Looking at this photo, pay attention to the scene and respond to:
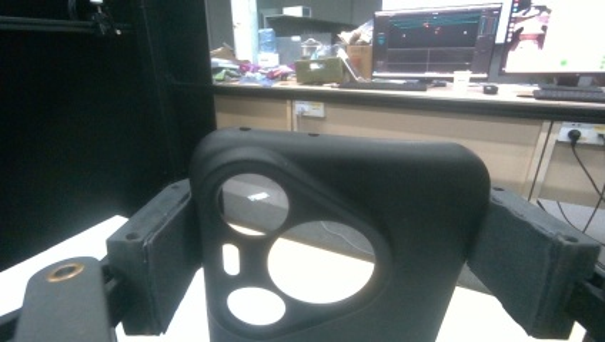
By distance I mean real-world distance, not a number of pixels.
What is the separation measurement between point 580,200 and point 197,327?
1.587 meters

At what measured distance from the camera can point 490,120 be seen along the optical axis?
4.434 feet

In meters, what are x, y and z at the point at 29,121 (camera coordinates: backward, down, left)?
(-1.076, -0.173, 0.955)

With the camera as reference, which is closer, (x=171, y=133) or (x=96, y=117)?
(x=96, y=117)

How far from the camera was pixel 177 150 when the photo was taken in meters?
1.555

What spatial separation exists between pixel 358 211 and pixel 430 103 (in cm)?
121.4

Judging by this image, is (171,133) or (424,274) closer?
(424,274)

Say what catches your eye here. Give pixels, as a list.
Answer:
- case [343, 235]

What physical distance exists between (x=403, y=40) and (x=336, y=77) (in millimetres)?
413

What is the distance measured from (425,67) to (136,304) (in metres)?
1.892

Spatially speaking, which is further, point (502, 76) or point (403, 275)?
point (502, 76)

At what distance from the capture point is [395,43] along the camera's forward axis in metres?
1.719

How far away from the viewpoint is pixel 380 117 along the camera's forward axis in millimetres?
1561

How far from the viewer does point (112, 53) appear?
1.326 meters

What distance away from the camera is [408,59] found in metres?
1.727

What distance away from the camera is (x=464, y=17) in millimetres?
1539

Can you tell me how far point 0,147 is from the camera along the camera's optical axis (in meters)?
1.009

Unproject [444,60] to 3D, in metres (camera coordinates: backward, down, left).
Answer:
(-1.654, -0.594, -0.760)
